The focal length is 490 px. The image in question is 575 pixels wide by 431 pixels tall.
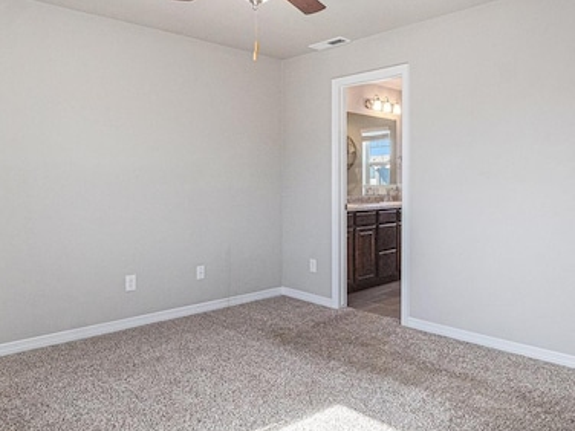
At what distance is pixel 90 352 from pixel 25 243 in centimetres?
88

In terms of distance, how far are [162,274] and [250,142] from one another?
1.47m

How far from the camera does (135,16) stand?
3755mm

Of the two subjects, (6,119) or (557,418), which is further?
(6,119)

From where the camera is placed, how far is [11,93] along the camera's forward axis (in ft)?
11.4

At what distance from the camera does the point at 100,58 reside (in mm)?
3830

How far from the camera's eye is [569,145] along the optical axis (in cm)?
295

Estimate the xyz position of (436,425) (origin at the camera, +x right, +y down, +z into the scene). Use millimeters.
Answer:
(717, 996, 2368)

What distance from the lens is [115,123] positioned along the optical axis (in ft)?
13.0

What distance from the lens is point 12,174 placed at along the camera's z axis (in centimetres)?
352

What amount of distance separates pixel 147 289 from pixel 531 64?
3.39m

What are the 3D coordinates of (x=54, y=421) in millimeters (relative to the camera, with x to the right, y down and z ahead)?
(-1123, 992, 2592)

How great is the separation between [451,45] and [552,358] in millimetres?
2295

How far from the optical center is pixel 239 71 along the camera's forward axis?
4.66m

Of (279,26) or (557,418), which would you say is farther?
(279,26)

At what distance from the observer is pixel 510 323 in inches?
131

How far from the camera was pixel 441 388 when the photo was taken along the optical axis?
2.77 metres

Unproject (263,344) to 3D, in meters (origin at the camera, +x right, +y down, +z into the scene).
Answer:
(-0.16, 0.91, 3.61)

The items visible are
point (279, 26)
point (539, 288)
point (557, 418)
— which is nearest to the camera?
point (557, 418)

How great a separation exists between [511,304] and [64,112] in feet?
11.4

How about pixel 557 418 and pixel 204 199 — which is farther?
pixel 204 199

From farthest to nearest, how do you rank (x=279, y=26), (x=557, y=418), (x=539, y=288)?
(x=279, y=26), (x=539, y=288), (x=557, y=418)

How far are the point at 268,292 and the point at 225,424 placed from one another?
2.54 meters
